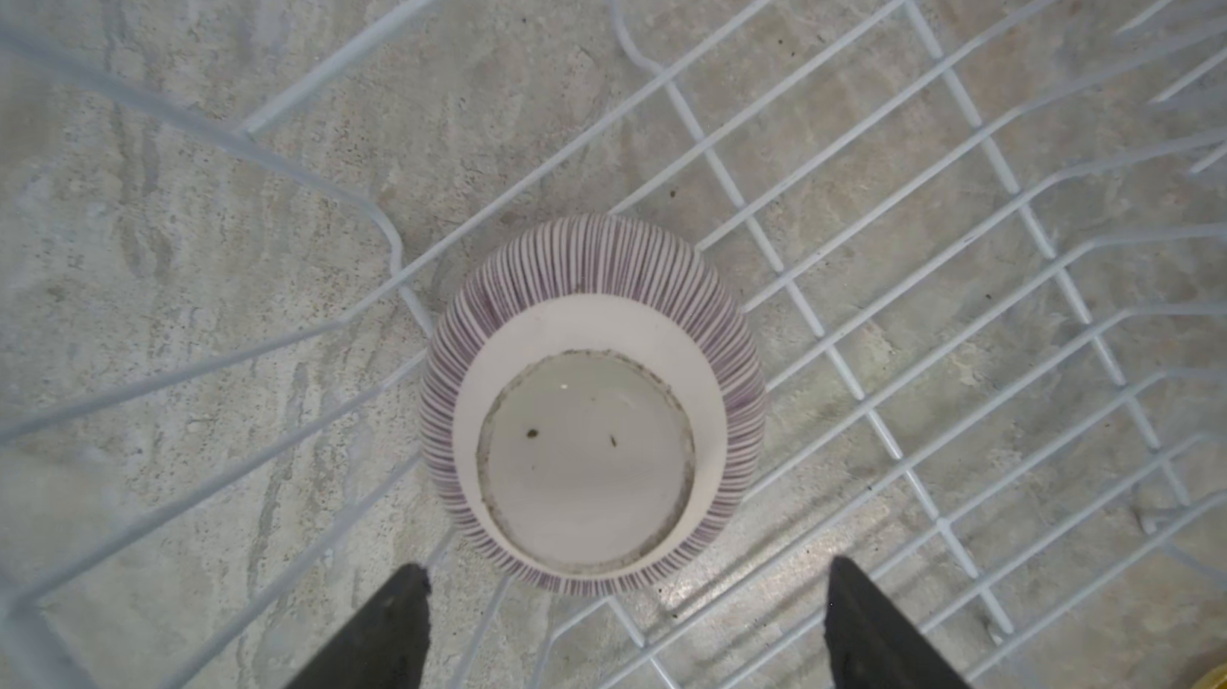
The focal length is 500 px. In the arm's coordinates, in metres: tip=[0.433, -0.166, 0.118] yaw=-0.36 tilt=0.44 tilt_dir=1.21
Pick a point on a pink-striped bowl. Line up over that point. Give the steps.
Pink-striped bowl: at (591, 402)
Where the gripper would land: (614, 539)
Gap right in the image ≈ -0.005 m
Gap up in the image ≈ 0.028 m
Image right, in the arm's axes = (cos(yaw), sin(yaw)) = (cos(-0.36), sin(-0.36)) = (0.936, -0.352)
Image up, in the arm's axes = (-sin(yaw), cos(yaw)) = (0.352, 0.936)
Move = gap right × image right + gap up × image up = -0.005 × (0.936, -0.352) + 0.028 × (0.352, 0.936) = (0.005, 0.028) m
Goal = tip + move = (0.433, -0.166) + (0.005, 0.028) = (0.438, -0.138) m
Length of the move = √(0.005² + 0.028²) = 0.028 m
Lined up before the move (within 0.02 m)? 0.028 ≥ 0.02, so no
